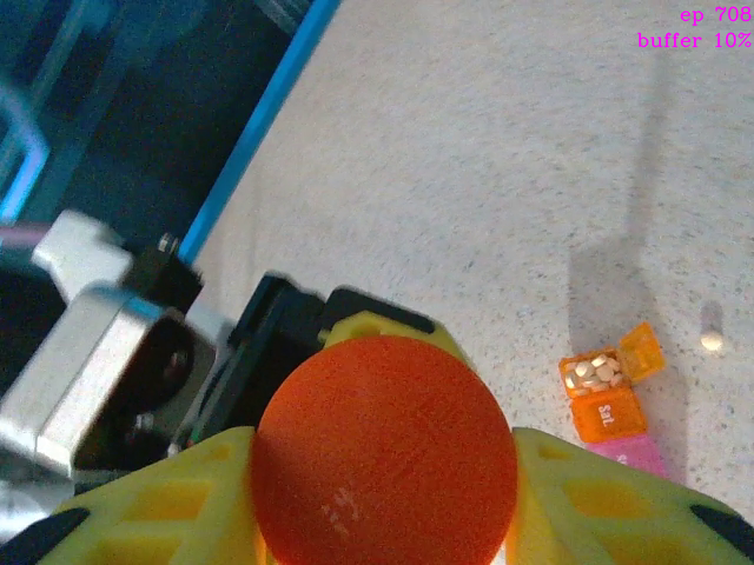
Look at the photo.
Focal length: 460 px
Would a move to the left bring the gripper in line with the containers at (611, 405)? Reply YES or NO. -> NO
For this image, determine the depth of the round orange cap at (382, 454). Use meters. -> About 0.076 m
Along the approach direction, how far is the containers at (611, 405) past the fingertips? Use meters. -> About 0.159 m
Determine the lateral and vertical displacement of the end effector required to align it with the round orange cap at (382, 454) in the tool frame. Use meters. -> 0.001 m to the left, 0.014 m up
